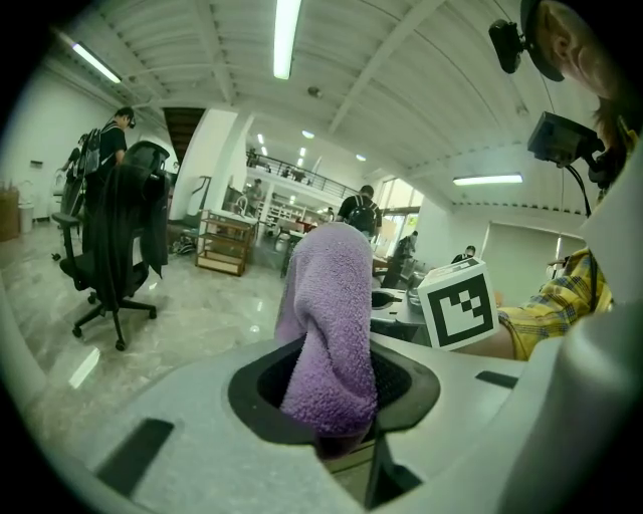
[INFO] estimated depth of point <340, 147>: 8.3 ft
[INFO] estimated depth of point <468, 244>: 10.0 ft
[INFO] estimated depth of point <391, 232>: 16.5 ft
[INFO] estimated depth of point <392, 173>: 9.5 ft
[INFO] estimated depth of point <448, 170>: 6.8 ft
